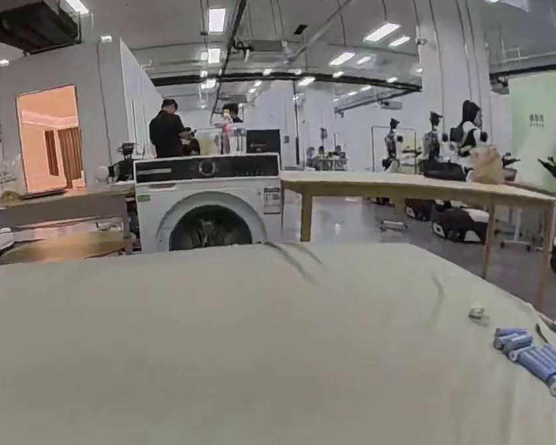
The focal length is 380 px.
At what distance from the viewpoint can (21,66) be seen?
5.226 meters

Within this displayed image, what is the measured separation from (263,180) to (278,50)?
7661 millimetres

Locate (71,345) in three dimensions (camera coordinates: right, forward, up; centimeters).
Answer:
(-30.0, 47.1, -17.8)

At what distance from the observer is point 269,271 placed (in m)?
0.864

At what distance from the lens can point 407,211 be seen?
5.569 metres

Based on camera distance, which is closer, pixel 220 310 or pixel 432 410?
pixel 432 410

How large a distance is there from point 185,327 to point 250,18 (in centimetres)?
878.8

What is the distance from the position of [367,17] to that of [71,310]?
9.218m

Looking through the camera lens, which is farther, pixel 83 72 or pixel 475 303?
pixel 83 72

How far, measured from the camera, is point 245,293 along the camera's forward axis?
2.351 ft

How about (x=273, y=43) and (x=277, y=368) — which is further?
(x=273, y=43)

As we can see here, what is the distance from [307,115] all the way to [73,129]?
475.4 centimetres

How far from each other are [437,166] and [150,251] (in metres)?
1.725

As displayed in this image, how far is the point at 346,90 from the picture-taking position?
27.096 ft

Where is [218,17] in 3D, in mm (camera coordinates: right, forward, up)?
(-826, 6626, 3942)

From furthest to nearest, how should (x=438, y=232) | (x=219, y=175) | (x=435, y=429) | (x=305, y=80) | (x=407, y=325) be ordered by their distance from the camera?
(x=305, y=80) > (x=438, y=232) > (x=219, y=175) > (x=407, y=325) > (x=435, y=429)

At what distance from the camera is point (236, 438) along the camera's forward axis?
318 mm

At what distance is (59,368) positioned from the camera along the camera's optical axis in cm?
40.5

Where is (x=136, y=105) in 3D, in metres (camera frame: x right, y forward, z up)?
(-2.483, 6.601, 2.285)

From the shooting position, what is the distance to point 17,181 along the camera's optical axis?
173.9 centimetres

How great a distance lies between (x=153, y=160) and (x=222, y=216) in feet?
1.176

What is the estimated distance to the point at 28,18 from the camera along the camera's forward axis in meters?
4.160

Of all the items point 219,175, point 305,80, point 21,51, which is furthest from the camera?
point 305,80
